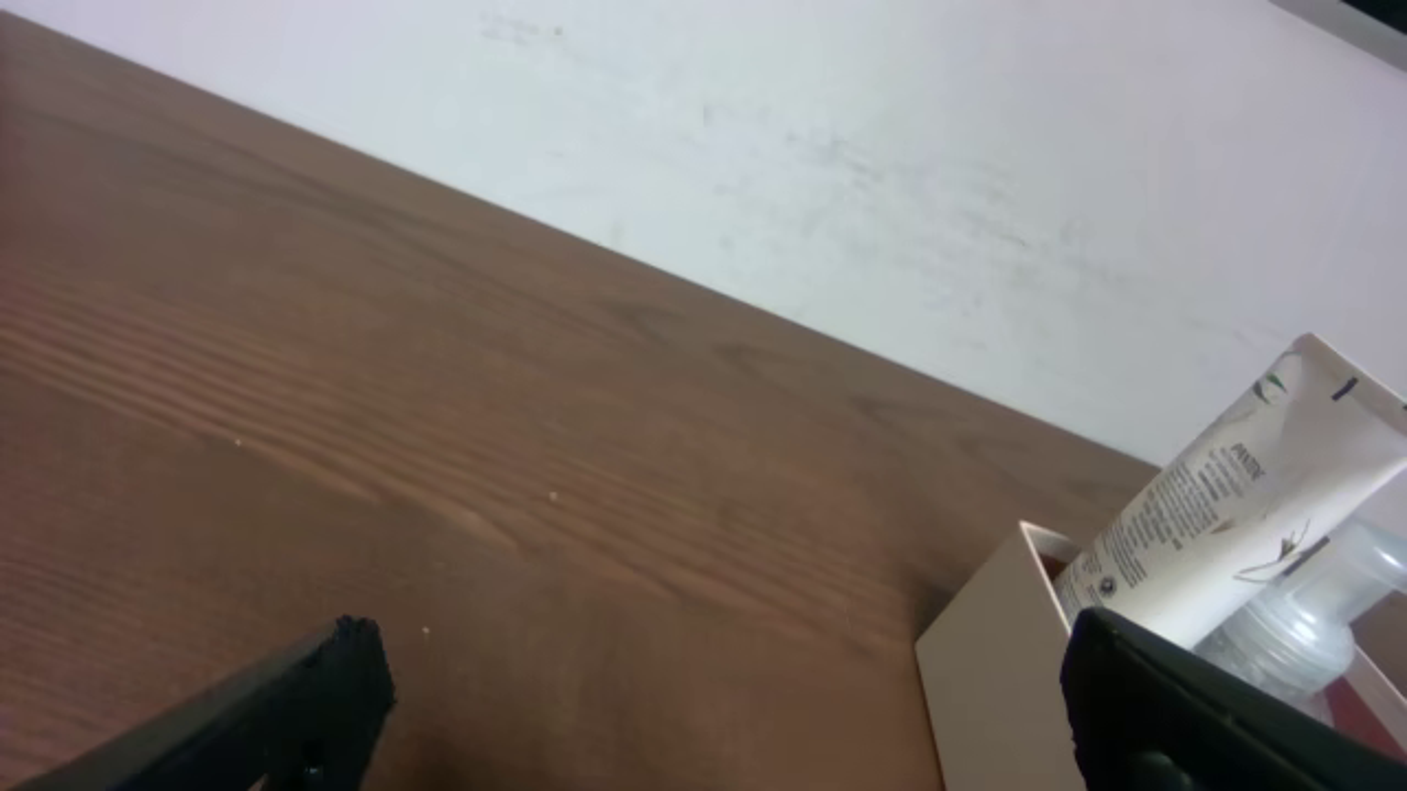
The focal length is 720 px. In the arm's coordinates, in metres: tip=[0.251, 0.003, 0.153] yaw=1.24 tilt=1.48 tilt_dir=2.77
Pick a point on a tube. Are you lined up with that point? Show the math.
Tube: at (1302, 449)
Spot straight below the gripper: below the picture
Error right in the picture ~ 0.195 m
Error up in the picture ~ 0.119 m
Picture right, in the arm's axes = (cos(yaw), sin(yaw)) = (cos(1.24), sin(1.24)) = (0.325, 0.946)
Picture up, in the arm's axes = (-sin(yaw), cos(yaw)) = (-0.946, 0.325)
Move = error right * picture right + error up * picture up = 0.195 * (0.325, 0.946) + 0.119 * (-0.946, 0.325) = (-0.049, 0.223) m
Target = tip + move = (0.251, 0.003) + (-0.049, 0.223) = (0.202, 0.226) m
Length of the move = sqrt((-0.049)**2 + 0.223**2) = 0.228 m
Lined up (within 0.02 m)? 0.228 >= 0.02, so no
